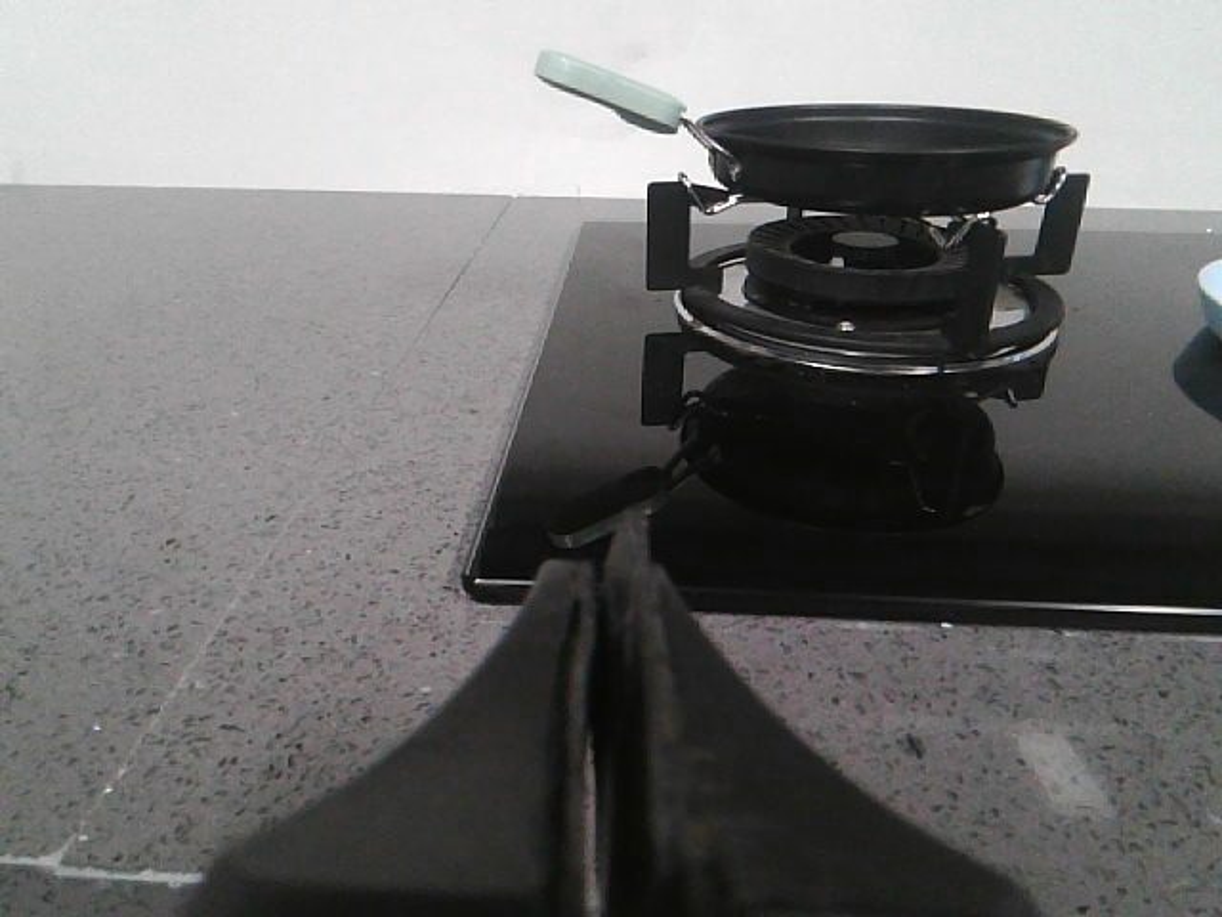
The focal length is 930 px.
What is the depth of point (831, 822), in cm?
6.5
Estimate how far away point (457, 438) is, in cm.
33.9
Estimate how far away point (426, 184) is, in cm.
71.3
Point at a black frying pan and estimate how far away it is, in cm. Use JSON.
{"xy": [902, 161], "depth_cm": 35.6}
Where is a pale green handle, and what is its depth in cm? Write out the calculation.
Location: (638, 104)
Opposite edges: (538, 63), (679, 120)
Size in pixels = √((679 - 538)² + (120 - 63)²) = 152 px
Real size ≈ 6.2 cm
Distance from the camera = focal length · real size / size in pixels = 930 · 6.2 / 152 = 37.9 cm
